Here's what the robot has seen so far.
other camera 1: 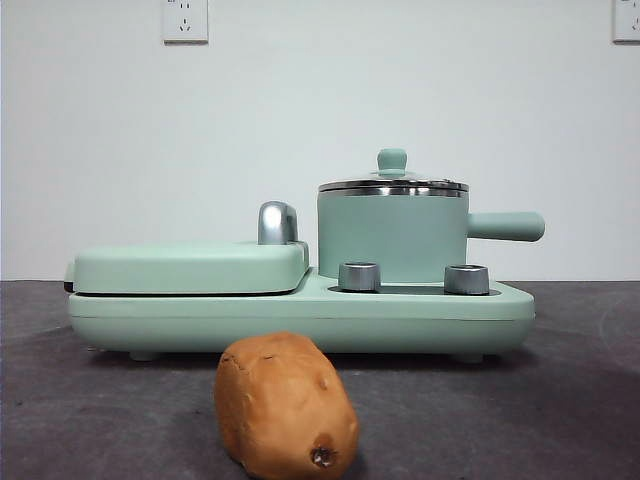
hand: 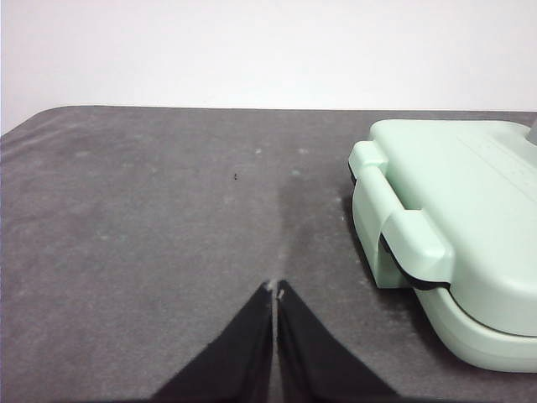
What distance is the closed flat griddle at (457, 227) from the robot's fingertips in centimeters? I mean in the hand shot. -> Around 15.2 cm to the closed flat griddle at (457, 227).
